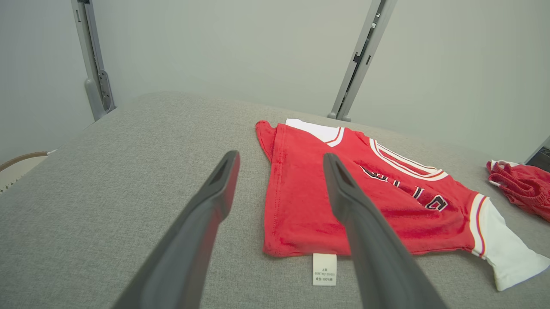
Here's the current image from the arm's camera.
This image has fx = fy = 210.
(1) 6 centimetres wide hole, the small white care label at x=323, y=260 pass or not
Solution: Yep
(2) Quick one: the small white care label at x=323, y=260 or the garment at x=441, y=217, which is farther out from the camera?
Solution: The garment
